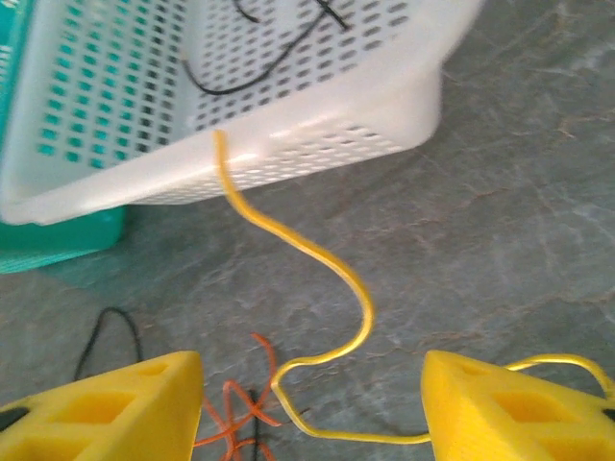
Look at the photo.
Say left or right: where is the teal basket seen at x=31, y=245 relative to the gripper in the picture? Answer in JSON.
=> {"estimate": "left"}
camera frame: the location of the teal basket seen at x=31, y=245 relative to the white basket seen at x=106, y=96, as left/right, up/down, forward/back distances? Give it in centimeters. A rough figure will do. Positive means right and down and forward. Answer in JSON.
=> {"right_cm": -4, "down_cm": 10, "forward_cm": -1}
